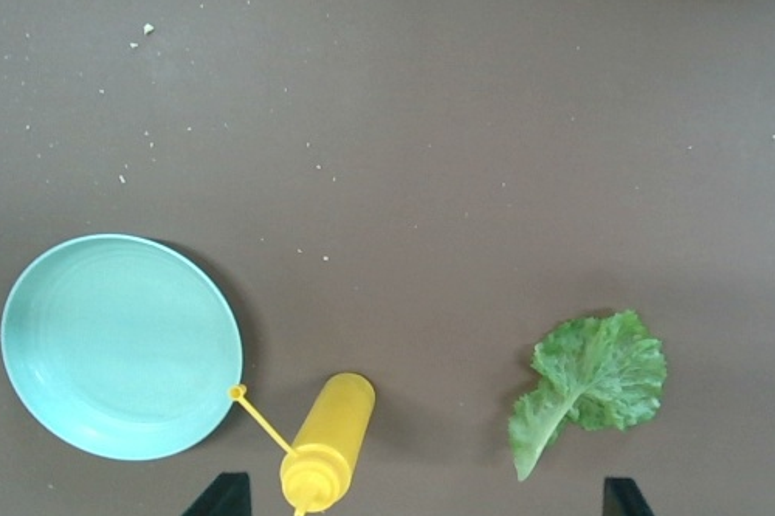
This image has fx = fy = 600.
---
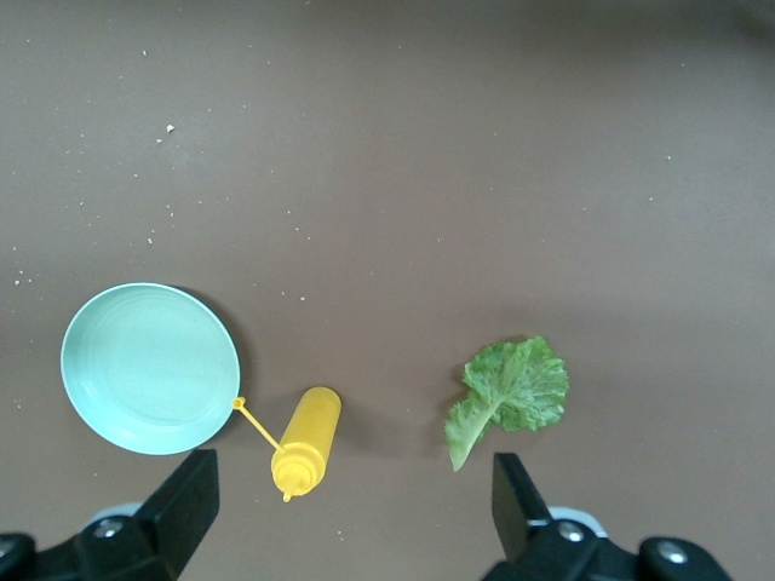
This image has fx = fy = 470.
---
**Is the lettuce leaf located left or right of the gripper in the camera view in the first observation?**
right

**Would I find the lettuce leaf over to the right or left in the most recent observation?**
right

